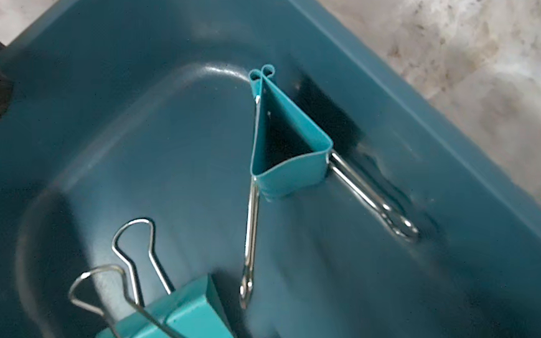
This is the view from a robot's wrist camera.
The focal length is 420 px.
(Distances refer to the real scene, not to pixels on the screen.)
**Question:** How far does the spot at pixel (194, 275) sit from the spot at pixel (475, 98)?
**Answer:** 13.0 cm.

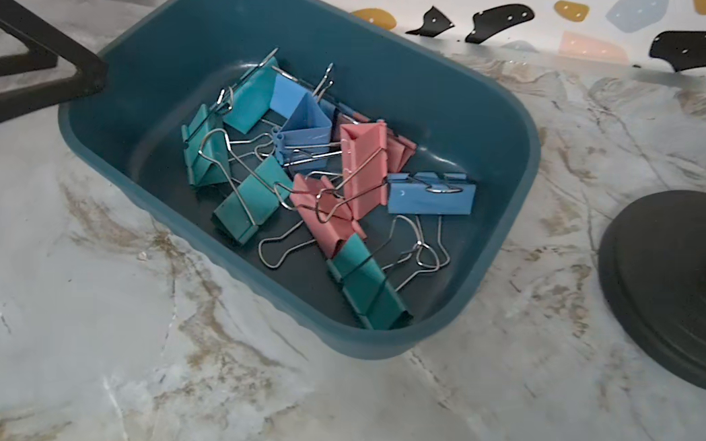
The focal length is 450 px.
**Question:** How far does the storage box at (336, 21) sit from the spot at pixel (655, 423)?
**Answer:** 27.0 cm.

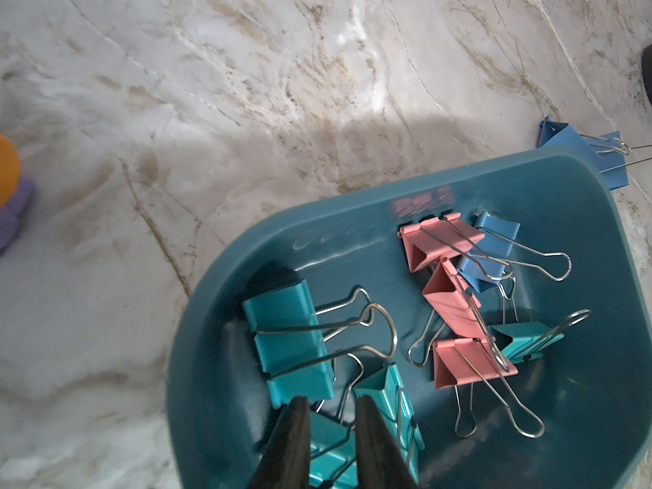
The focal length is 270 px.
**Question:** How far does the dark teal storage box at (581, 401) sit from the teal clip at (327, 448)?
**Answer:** 18.1 cm.

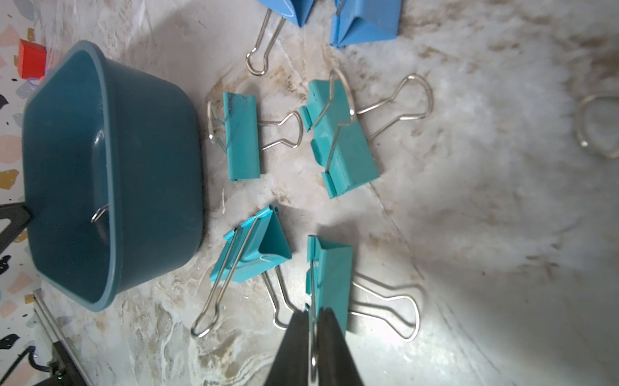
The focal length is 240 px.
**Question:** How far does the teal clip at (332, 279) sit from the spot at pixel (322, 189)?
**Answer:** 4.5 cm.

